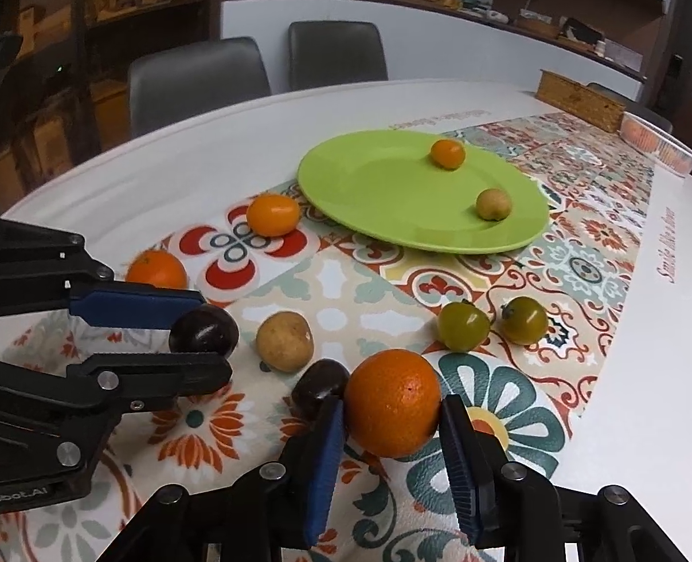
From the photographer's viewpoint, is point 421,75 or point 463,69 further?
point 463,69

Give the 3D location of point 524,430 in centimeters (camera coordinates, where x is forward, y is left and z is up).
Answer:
(14.7, -8.7, -7.3)

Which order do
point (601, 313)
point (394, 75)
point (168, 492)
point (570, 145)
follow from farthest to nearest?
1. point (394, 75)
2. point (570, 145)
3. point (601, 313)
4. point (168, 492)

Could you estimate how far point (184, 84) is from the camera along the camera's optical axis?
0.74m

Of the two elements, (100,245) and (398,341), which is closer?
(398,341)

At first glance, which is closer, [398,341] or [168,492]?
[168,492]

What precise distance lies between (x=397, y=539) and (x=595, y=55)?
209.9 centimetres

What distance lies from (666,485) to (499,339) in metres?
0.14

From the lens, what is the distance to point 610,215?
1.067 feet

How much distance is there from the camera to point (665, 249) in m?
0.29

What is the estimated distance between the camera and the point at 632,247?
0.28m

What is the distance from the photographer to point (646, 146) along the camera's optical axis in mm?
602

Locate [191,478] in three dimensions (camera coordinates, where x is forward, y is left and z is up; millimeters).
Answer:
(128, 71, -84)

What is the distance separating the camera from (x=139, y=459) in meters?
0.13

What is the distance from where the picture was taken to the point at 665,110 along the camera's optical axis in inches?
50.39

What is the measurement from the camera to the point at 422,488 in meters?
0.13

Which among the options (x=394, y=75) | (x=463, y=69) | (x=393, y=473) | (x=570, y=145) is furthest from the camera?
(x=463, y=69)

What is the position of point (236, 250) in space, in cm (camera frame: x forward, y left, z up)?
(24.1, 7.7, 2.2)

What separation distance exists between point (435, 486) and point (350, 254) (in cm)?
15.7

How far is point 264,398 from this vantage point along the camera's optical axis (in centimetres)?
16.0

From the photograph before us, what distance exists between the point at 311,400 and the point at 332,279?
0.310 feet

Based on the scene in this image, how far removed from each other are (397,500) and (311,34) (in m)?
1.21

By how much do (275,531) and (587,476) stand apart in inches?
6.08
